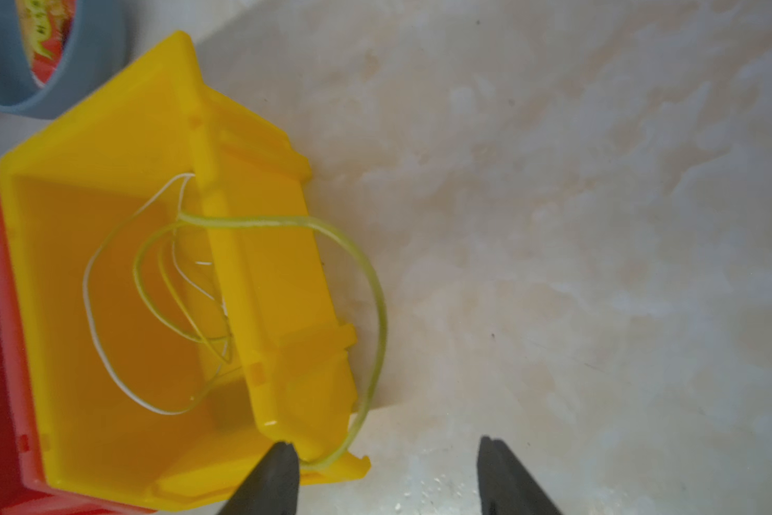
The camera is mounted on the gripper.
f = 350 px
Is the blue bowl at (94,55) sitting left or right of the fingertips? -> left
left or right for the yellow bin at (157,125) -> left
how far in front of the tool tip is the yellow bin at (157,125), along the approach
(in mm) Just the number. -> 104
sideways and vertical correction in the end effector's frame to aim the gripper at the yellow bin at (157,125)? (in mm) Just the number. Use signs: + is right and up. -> [-108, 62]
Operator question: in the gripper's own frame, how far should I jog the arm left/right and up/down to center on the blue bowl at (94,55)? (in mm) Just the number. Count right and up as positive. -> [-184, 90]
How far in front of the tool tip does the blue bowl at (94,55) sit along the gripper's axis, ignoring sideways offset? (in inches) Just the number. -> 7.0
